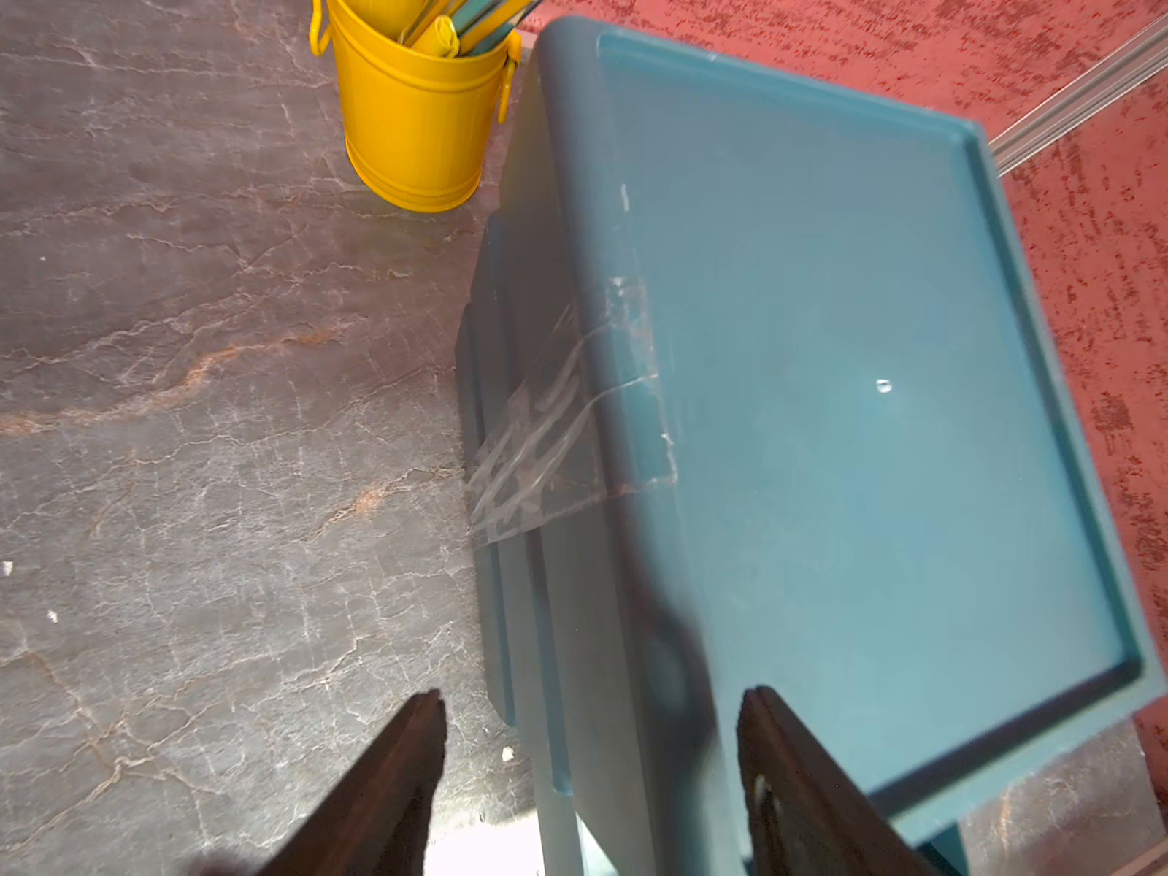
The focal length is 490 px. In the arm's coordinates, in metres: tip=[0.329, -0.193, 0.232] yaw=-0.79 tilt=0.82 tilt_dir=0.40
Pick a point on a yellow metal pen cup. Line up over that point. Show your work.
Yellow metal pen cup: at (419, 101)
Spot straight below the gripper: (454, 627)
Error right in the picture: about -0.047 m
Error up in the picture: about 0.256 m
Picture right, in the arm's axes = (cos(yaw), sin(yaw)) = (cos(-0.79), sin(-0.79)) = (0.704, -0.710)
Picture up, in the arm's axes = (-sin(yaw), cos(yaw)) = (0.710, 0.704)
Move = error right * picture right + error up * picture up = -0.047 * (0.704, -0.710) + 0.256 * (0.710, 0.704) = (0.149, 0.214) m
New position = tip + move = (0.329, -0.193) + (0.149, 0.214) = (0.478, 0.021) m
Distance to move = sqrt(0.149^2 + 0.214^2) = 0.261 m
Lined up to begin with (within 0.02 m)? 0.261 >= 0.02, so no
